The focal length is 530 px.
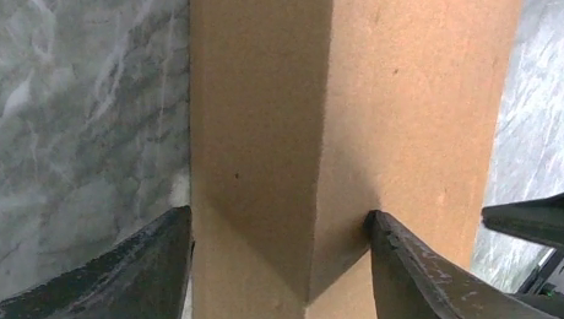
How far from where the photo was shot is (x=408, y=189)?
0.492 feet

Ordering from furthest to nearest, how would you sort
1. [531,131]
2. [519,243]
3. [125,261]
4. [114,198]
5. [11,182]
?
[519,243] → [531,131] → [114,198] → [11,182] → [125,261]

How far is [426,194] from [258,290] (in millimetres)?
57

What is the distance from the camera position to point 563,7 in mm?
325

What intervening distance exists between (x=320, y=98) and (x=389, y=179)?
0.04 meters

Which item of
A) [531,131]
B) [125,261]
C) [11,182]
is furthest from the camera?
[531,131]

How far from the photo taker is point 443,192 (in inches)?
6.50

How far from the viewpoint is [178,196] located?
16.0 cm

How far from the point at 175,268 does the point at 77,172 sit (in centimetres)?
3.5

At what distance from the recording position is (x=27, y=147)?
0.12 meters

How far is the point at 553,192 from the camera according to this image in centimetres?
43.3

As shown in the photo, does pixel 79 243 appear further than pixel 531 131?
No

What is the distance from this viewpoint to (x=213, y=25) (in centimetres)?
13.4

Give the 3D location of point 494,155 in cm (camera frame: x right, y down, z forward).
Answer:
(13.0, -0.3, 31.8)

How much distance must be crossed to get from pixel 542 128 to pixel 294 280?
298 mm

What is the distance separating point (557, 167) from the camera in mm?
419

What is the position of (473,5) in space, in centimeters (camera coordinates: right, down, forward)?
(5.3, -4.3, 14.4)

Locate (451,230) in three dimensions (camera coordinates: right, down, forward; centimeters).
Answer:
(5.7, 2.4, 17.6)

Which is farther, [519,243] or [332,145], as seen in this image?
[519,243]

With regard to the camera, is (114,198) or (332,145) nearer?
(332,145)

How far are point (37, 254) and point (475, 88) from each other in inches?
5.18

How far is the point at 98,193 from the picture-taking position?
14.1 cm

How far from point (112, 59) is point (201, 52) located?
0.074 ft
